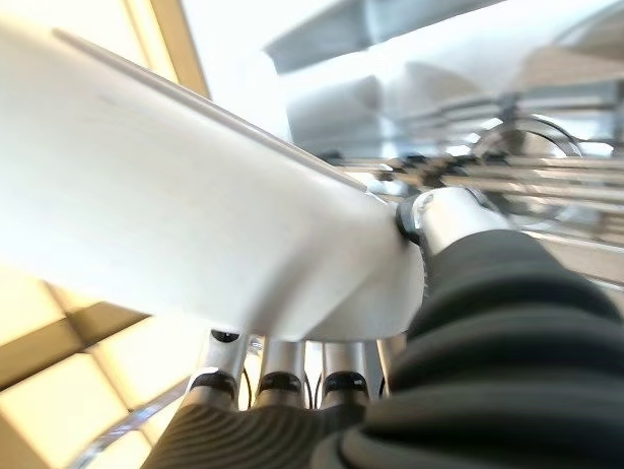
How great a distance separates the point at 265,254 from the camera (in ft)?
0.252

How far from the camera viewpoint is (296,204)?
0.264 feet

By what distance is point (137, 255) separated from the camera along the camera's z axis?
6.6 centimetres

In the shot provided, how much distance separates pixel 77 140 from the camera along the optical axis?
0.063 m

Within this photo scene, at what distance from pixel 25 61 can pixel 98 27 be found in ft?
1.317

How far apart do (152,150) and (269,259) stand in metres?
0.035

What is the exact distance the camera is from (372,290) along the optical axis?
88 mm

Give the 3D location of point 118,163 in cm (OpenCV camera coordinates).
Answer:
(-4.0, -1.5, 6.5)

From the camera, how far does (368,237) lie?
3.51 inches

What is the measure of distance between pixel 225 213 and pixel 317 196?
24mm

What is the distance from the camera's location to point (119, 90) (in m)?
0.065

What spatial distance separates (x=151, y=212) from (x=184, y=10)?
39.7 cm

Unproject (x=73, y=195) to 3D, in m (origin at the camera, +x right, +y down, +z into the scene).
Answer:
(-0.048, -0.008, 0.062)

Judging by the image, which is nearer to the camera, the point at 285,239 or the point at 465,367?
the point at 465,367

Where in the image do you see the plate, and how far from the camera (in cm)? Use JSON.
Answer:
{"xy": [191, 197], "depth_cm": 7.0}

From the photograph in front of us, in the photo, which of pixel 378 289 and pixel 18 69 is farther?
pixel 378 289

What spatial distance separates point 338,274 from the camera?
0.276 ft
